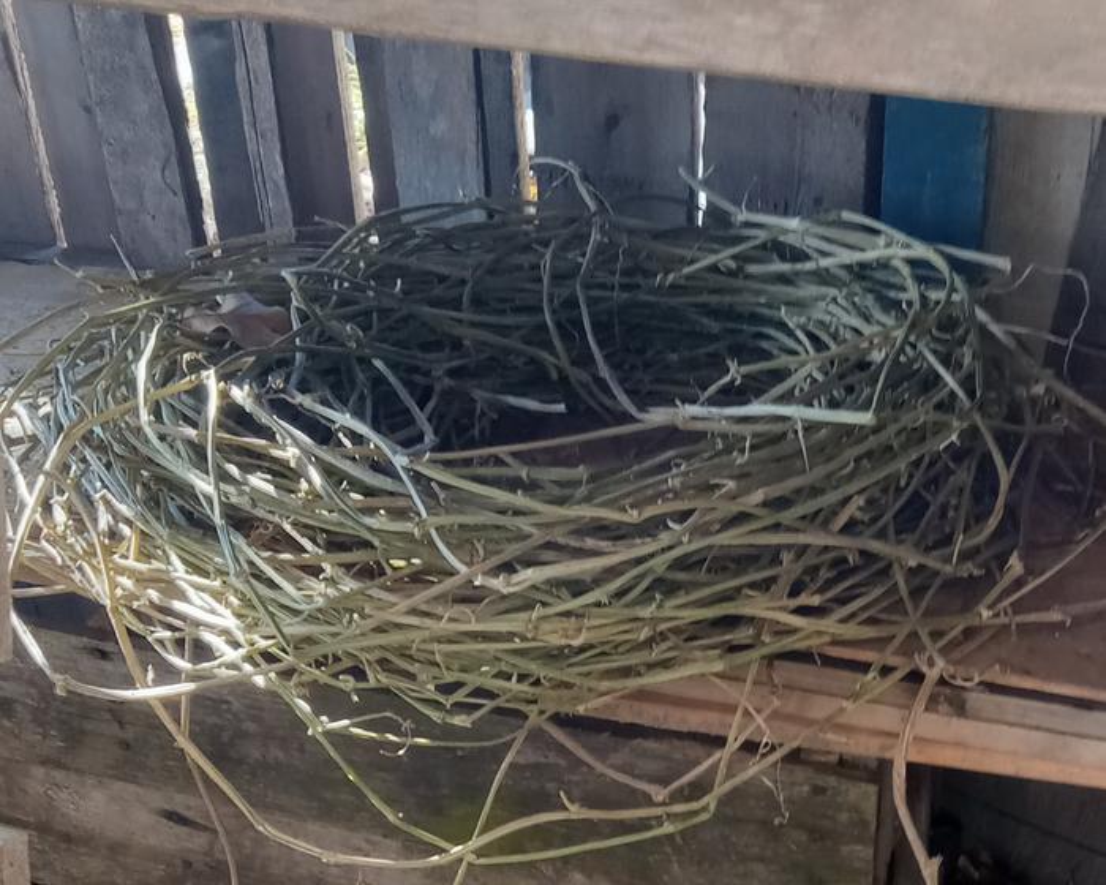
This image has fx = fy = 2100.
- Ignore everything else; how wide is the blue painted board at 936,169 in m? Answer in a sentence.
- I'd estimate 0.10 metres.
- I'd like to know the width of the weathered wood plank at 138,136. Give it in m. Tell me briefly.
- 0.09 metres wide.
- Does the blue painted board at 936,169 or the weathered wood plank at 138,136 sit farther from the camera? Answer in a sentence.
- The weathered wood plank is deeper.
